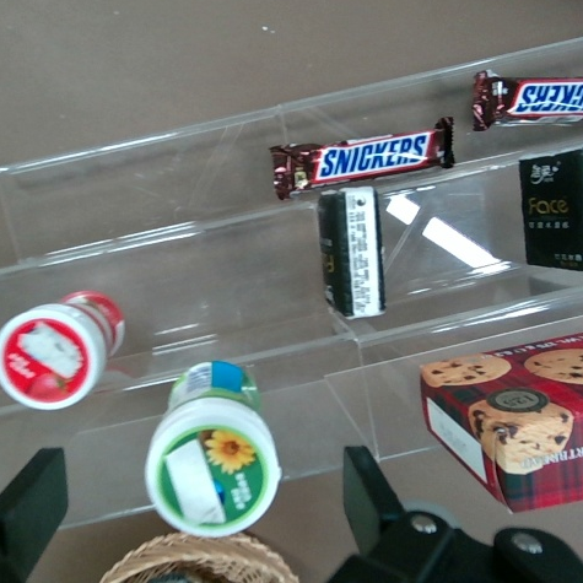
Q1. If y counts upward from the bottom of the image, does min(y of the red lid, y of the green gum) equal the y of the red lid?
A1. No.

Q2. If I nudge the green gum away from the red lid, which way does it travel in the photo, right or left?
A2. Right.

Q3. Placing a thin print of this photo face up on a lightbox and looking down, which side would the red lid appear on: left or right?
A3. Left.

